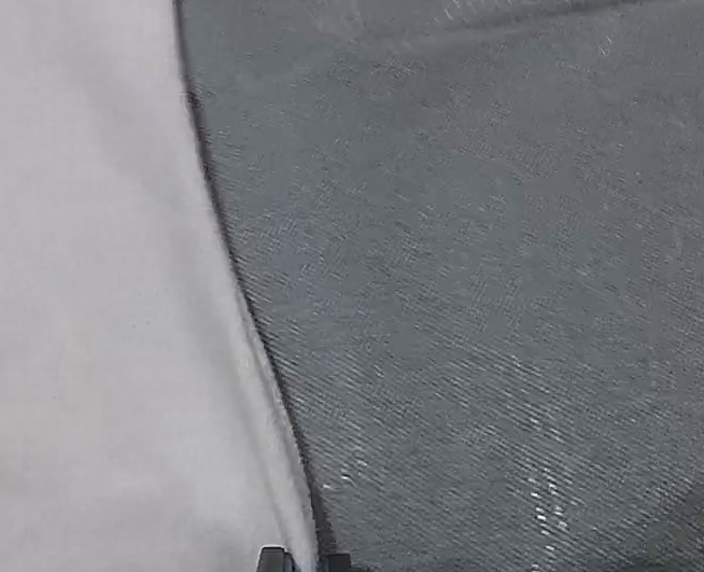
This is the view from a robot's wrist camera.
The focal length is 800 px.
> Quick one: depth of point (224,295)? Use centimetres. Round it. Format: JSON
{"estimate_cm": 21}
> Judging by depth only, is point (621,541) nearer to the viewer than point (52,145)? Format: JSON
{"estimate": true}
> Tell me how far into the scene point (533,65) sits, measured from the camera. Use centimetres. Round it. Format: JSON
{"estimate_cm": 23}
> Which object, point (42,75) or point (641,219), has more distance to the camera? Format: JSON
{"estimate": "point (42,75)"}
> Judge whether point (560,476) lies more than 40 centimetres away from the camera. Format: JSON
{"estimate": false}
